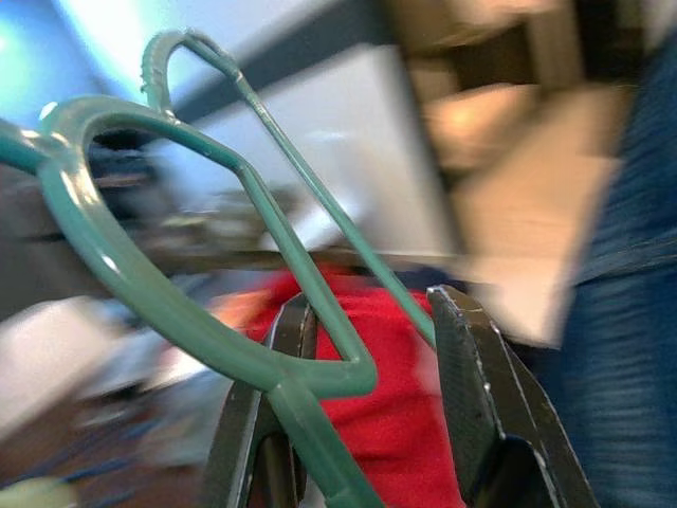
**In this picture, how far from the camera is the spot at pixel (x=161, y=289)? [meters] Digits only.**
0.06

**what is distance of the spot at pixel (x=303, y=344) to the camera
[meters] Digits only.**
0.08

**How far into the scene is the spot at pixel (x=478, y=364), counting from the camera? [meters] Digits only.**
0.08

